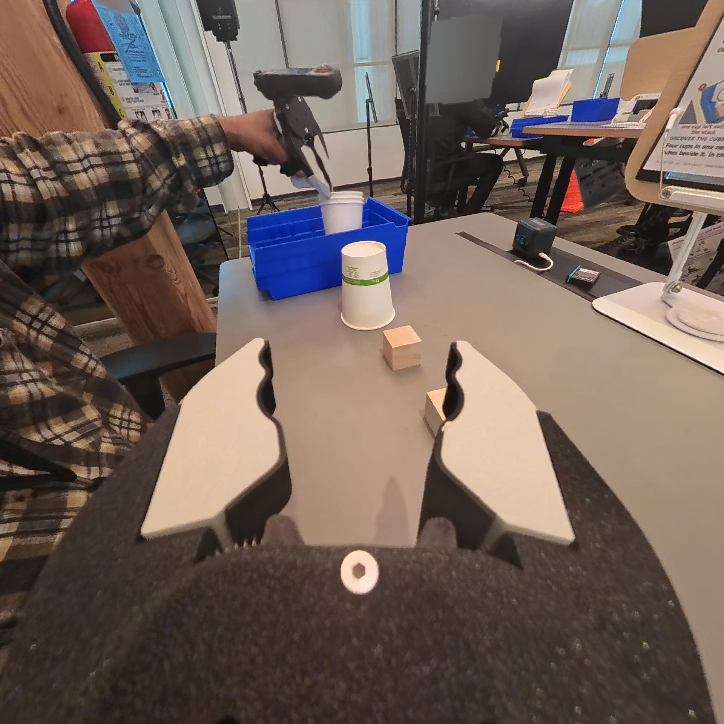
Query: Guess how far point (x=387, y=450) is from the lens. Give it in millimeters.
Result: 305
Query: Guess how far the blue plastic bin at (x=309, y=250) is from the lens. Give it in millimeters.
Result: 521
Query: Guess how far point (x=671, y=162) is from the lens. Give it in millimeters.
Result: 369
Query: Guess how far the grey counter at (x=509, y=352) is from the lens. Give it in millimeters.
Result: 405
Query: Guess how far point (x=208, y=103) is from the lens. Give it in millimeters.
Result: 3644
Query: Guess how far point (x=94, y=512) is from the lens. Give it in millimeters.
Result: 60
